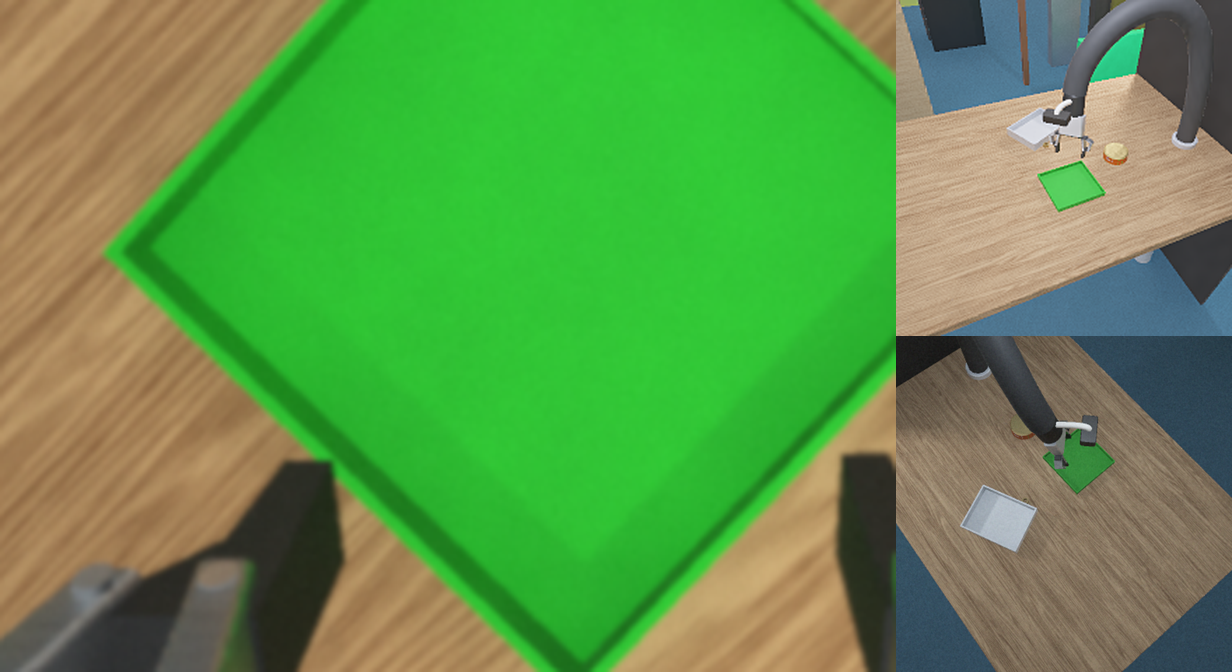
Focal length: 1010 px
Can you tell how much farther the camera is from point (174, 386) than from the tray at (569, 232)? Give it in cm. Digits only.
3.9

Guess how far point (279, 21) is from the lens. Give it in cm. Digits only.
26.3

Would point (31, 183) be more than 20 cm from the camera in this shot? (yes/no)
Yes

